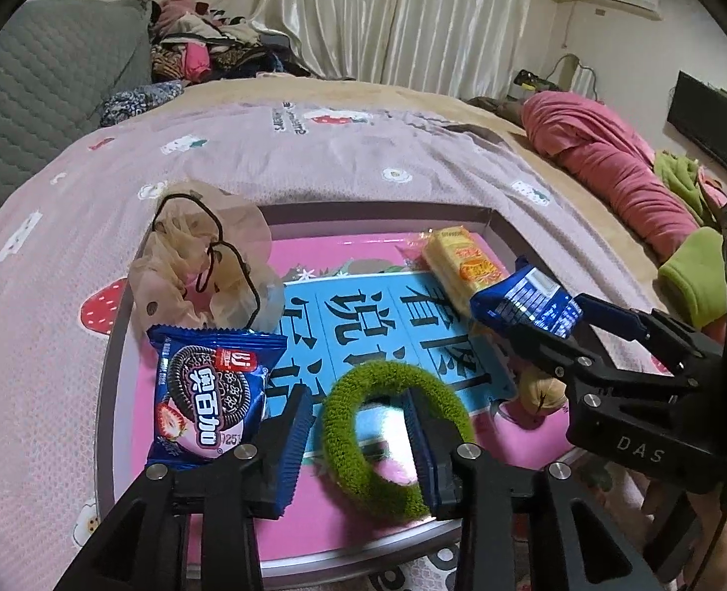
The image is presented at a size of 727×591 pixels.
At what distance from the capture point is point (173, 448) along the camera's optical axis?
3.94 inches

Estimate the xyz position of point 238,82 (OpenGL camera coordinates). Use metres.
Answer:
(-0.504, 0.878, -0.955)

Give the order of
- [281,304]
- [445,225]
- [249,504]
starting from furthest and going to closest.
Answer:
1. [445,225]
2. [281,304]
3. [249,504]

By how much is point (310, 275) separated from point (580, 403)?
0.589 feet

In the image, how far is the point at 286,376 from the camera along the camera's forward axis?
0.520ft

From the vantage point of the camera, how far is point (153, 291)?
0.134m

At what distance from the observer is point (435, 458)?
0.074m

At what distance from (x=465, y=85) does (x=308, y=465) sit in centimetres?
300.7

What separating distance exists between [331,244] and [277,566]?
21.6 centimetres

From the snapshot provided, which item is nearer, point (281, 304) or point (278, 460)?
point (278, 460)

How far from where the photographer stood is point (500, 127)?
2.848 ft

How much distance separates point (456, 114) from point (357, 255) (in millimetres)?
888

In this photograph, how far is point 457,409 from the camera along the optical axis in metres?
0.140

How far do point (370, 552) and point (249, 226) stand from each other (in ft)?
0.579

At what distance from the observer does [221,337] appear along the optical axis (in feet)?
0.433

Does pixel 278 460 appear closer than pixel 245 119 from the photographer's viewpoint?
Yes

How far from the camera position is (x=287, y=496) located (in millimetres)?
71

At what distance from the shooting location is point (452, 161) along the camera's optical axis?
38.4 cm

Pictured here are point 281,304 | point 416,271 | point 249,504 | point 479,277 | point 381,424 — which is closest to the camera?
point 249,504

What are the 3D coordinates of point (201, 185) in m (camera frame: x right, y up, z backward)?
(-0.090, 0.063, -0.148)

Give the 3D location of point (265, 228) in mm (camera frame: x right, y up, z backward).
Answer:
(-59, 41, -176)

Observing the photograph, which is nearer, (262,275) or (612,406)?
(612,406)

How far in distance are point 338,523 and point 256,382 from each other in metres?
0.075
